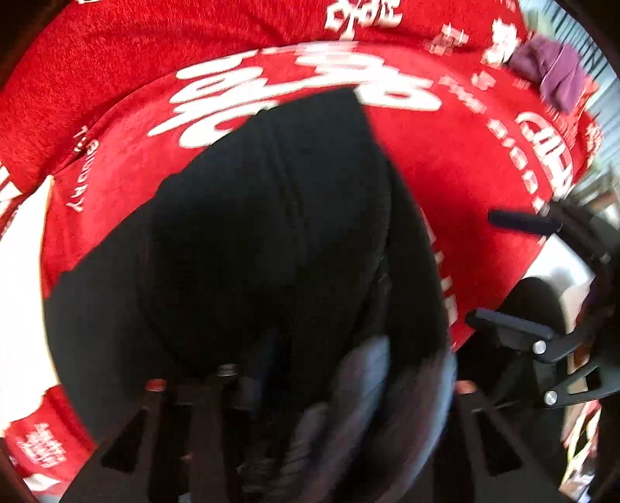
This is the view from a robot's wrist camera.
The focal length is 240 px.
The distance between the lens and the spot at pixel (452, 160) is 19.8 centimetres.
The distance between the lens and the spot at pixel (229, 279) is 12.4 centimetres.
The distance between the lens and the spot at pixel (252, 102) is 21.7 centimetres.
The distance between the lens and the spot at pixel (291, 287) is 12.0 centimetres.
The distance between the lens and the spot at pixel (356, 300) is 10.6 centimetres.
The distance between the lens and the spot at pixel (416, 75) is 26.2 centimetres.
